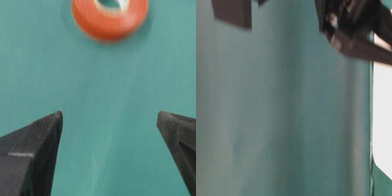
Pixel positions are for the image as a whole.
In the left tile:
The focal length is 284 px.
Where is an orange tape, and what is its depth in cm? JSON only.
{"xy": [109, 15], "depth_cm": 26.7}
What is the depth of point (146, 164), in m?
0.253
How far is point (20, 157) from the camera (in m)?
0.084
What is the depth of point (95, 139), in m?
0.253
